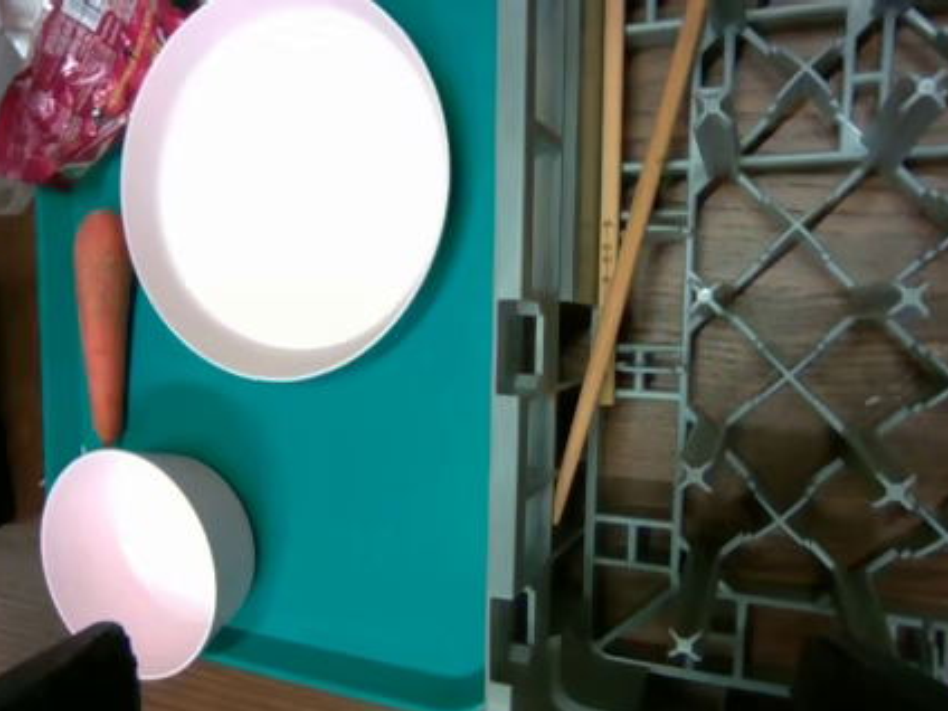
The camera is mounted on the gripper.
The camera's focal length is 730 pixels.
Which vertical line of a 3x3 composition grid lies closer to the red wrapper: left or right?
left

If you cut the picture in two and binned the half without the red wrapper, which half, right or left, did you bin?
right

